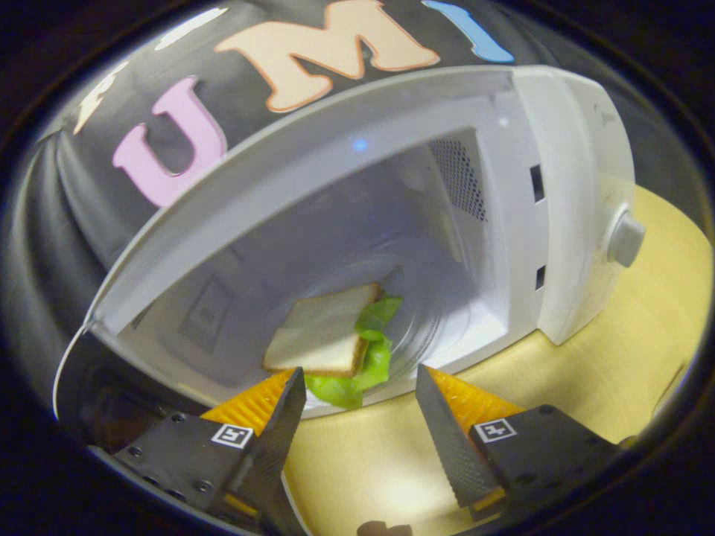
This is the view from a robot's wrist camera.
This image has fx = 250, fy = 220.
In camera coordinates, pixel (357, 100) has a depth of 0.064 m.
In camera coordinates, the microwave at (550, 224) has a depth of 0.108 m.
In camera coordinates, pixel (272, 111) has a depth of 0.308 m.
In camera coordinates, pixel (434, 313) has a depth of 0.227 m.
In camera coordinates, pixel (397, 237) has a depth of 0.356 m.
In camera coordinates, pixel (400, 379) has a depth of 0.185 m.
